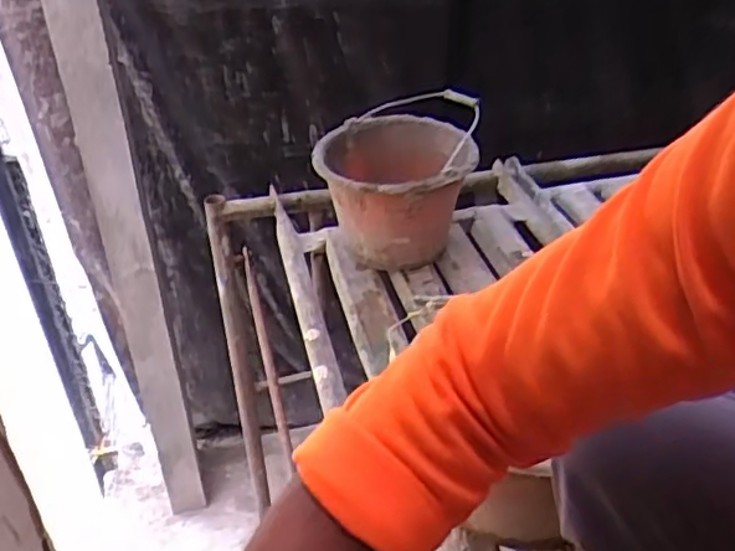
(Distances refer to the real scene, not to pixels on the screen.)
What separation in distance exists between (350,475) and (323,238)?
104.4cm

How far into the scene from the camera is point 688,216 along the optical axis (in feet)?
0.994

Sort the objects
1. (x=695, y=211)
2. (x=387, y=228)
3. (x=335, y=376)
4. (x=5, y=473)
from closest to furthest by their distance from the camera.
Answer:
(x=695, y=211) → (x=5, y=473) → (x=335, y=376) → (x=387, y=228)

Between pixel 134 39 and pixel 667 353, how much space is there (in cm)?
254.7

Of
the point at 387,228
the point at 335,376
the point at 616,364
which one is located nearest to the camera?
the point at 616,364

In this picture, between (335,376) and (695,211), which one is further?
(335,376)

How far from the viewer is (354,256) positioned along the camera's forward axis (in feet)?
4.295

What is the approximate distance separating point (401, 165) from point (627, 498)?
0.954m

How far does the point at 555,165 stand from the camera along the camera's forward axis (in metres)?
1.621

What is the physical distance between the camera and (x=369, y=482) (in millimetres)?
385

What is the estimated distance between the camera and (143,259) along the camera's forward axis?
237.0cm

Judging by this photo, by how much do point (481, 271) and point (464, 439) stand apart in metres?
0.906

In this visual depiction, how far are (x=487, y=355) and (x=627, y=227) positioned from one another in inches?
3.79

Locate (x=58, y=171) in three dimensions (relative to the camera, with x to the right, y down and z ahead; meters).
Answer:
(-1.158, -0.389, 2.735)

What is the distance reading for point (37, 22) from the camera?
102.37 inches

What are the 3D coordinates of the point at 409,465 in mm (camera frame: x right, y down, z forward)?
(22, 103, 394)

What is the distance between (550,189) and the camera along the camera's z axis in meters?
1.543

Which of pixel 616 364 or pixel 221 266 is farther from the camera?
pixel 221 266

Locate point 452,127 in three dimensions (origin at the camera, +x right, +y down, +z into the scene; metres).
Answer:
(0.159, -0.277, 1.362)

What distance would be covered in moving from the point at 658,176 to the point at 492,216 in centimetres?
111.7

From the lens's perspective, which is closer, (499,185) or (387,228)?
(387,228)

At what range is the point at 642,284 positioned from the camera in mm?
332

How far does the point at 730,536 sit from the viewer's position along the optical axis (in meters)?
0.483
